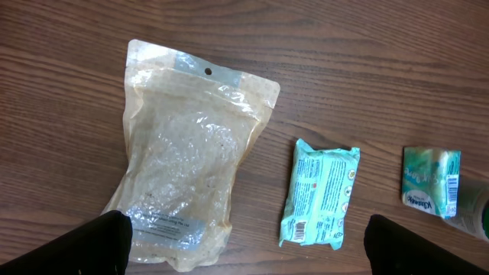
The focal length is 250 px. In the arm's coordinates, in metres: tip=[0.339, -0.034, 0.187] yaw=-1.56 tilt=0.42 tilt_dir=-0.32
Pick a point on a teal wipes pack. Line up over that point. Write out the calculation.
Teal wipes pack: pixel (325, 167)
Where the gripper would land: (221, 162)
Offset right in the image ≈ 0.114 m
Offset up in the image ≈ -0.008 m
Image right, in the arm's axes = (cos(yaw), sin(yaw)) = (cos(-1.56), sin(-1.56)) = (0.011, -1.000)
Image up, in the arm's axes = (-sin(yaw), cos(yaw)) = (1.000, 0.011)
Move = offset right * image right + offset up * image up = 0.114 * (0.011, -1.000) + (-0.008) * (1.000, 0.011) = (-0.007, -0.114) m
New position = tip + move = (0.339, -0.034) + (-0.007, -0.114) = (0.332, -0.148) m
Distance to move = sqrt((-0.007)^2 + (-0.114)^2) = 0.114 m
Lined up already (within 0.02 m)? 0.114 >= 0.02, so no
